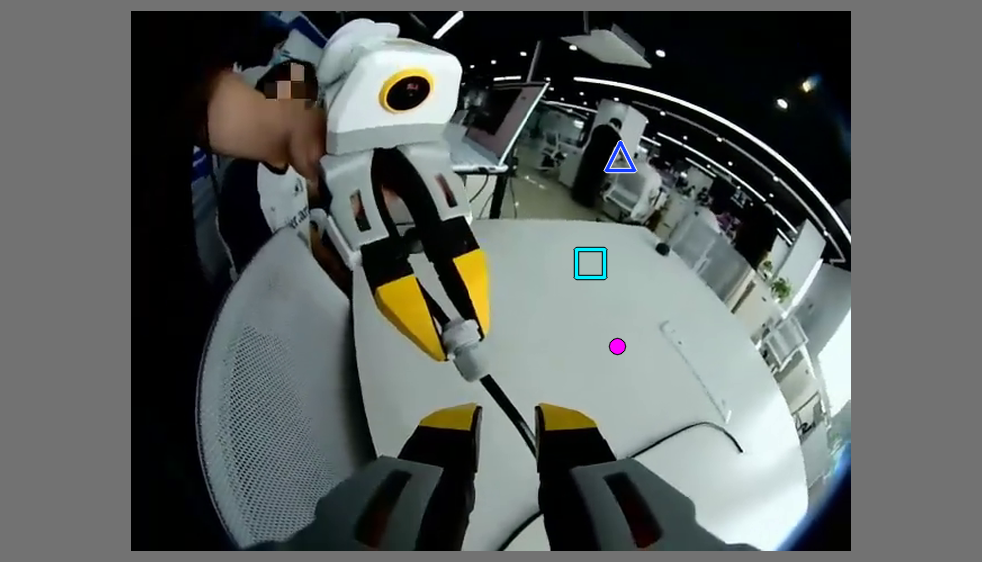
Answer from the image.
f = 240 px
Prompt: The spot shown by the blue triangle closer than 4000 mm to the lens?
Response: yes

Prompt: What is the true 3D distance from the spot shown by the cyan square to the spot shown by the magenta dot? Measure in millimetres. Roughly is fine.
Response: It's about 250 mm.

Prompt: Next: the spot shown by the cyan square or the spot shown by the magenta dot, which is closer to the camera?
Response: It looks like the spot shown by the magenta dot is nearer.

